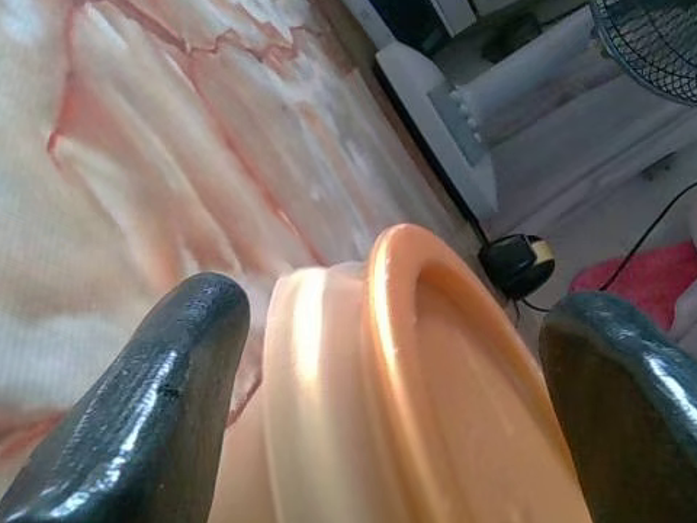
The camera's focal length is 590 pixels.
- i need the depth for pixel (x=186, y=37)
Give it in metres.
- approx. 0.266 m
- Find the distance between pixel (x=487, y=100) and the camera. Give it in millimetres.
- approx. 741 mm
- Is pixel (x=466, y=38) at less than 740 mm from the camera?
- no
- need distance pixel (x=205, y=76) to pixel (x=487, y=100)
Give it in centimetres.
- approx. 54.8 cm
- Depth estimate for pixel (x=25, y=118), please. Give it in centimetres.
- approx. 15.3 cm
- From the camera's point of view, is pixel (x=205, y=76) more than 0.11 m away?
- yes
